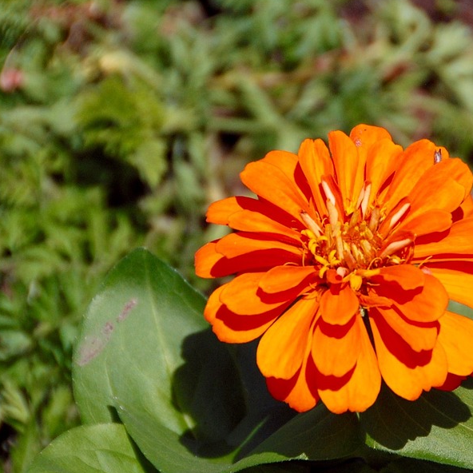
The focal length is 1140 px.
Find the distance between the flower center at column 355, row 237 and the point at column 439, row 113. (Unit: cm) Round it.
Approx. 18 cm

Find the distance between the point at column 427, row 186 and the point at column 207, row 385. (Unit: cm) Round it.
Approx. 7 cm

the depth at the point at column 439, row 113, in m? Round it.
Approx. 0.39 m

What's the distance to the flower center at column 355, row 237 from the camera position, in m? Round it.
Approx. 0.21 m

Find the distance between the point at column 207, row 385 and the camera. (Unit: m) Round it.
Approx. 0.25 m

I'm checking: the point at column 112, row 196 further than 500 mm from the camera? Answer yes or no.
No

